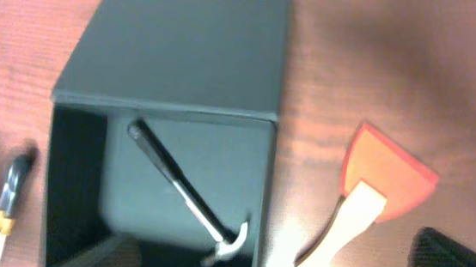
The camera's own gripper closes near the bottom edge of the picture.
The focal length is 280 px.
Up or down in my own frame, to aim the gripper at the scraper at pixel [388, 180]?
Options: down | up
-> down
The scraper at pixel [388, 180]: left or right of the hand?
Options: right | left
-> right
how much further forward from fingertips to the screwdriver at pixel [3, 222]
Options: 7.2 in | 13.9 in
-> 7.2 in
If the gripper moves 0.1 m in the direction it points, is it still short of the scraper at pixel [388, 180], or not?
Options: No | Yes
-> Yes
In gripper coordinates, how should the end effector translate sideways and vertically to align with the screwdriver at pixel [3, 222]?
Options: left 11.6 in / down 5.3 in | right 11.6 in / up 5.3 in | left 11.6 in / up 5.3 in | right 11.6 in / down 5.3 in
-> left 11.6 in / down 5.3 in
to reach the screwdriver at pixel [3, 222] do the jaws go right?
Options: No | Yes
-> No
